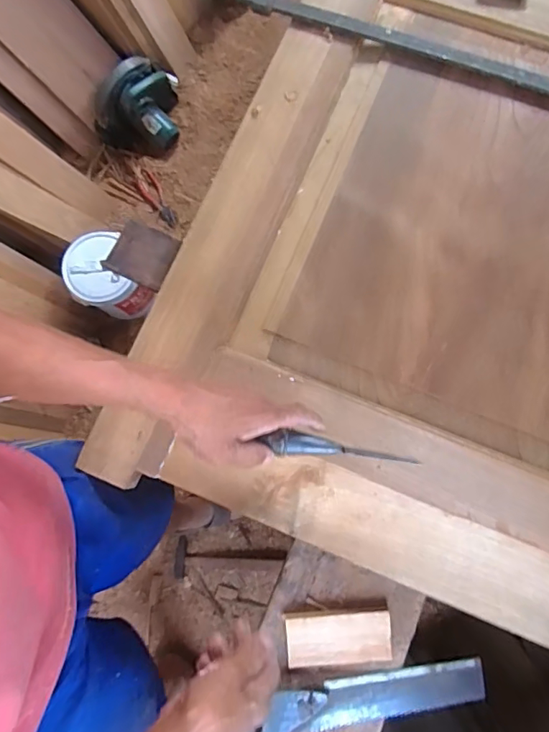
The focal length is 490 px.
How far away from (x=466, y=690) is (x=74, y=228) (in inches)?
50.68

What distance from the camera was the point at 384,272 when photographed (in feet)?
2.199

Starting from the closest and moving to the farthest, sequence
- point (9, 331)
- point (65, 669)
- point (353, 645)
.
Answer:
point (9, 331) < point (65, 669) < point (353, 645)

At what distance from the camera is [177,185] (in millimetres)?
1483

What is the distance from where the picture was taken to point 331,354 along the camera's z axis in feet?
2.172

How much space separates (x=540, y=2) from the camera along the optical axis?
0.688 m

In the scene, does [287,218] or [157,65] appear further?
[157,65]

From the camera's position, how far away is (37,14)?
1.338 m

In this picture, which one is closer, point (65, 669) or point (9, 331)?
point (9, 331)

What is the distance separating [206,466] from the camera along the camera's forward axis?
25.66 inches

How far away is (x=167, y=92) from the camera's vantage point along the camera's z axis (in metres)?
1.467

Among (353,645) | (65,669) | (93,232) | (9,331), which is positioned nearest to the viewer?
(9,331)

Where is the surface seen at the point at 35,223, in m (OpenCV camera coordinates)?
(-0.571, -0.356, 1.266)

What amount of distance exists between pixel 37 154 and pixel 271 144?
81.1 centimetres

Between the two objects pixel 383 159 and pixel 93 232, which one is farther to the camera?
pixel 93 232

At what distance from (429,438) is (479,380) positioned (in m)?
0.102

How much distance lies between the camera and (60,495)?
2.044 feet

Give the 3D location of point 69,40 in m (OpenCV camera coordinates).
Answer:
(-0.563, -0.921, 1.413)

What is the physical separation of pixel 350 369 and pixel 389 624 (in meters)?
0.326

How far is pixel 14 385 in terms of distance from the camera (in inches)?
17.85

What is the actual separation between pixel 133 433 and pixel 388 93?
1.992 feet

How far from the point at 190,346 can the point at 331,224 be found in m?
0.260

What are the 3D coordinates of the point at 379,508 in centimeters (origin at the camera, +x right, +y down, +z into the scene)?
(13.6, 17.4, 61.4)
